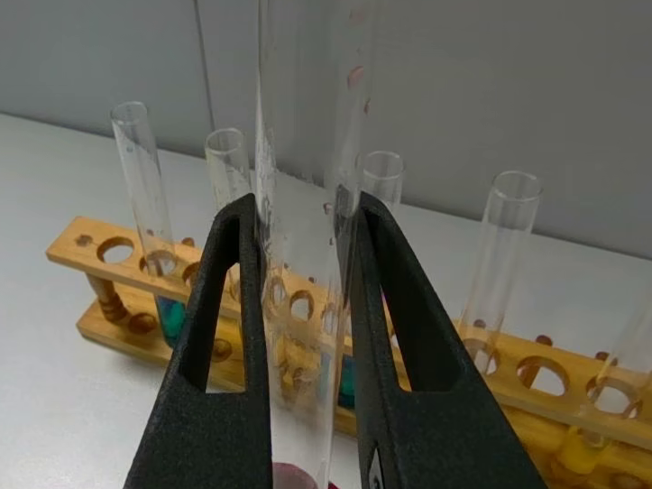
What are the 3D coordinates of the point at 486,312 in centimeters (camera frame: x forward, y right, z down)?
(26.0, 6.7, 2.9)

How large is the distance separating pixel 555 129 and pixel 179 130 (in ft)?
1.067

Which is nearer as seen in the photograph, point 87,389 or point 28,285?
point 87,389

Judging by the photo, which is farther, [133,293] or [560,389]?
[133,293]

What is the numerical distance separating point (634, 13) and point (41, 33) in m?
0.481

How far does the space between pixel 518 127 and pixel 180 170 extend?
0.966ft

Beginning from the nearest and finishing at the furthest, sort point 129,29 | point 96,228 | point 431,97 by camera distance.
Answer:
1. point 96,228
2. point 431,97
3. point 129,29

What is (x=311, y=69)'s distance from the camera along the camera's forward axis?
136mm

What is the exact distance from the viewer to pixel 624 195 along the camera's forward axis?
1.441ft

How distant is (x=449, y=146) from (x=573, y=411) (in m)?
0.241

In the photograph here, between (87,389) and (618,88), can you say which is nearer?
(87,389)

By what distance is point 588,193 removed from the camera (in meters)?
0.448

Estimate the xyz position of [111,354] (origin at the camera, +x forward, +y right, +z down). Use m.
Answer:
(0.387, -0.147, 0.075)

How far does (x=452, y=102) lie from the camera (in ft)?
1.431

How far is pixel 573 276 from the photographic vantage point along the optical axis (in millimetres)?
450

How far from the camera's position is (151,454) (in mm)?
102

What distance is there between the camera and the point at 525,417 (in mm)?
349

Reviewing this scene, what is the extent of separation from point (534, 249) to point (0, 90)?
0.552 m

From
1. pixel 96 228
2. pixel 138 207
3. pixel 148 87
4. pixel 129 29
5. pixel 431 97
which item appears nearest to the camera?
pixel 138 207

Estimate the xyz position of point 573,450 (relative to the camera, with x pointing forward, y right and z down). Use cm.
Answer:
(30.5, 11.9, 10.1)

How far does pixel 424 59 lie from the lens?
1.380 ft

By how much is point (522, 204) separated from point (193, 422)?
0.504 ft

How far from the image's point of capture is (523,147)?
0.441 meters
